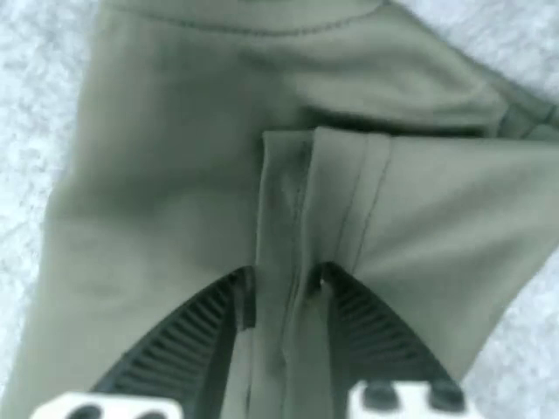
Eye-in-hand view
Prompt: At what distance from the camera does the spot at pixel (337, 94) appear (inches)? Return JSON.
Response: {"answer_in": 4.8}

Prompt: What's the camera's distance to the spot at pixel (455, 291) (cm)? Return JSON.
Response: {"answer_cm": 13.2}

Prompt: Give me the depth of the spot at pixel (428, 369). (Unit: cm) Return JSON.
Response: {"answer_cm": 8.7}

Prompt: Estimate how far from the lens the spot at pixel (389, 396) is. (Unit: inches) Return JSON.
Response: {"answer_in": 3.1}

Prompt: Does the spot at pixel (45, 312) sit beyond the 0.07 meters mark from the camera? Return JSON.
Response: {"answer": true}

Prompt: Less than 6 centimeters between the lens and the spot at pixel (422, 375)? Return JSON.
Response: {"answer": false}

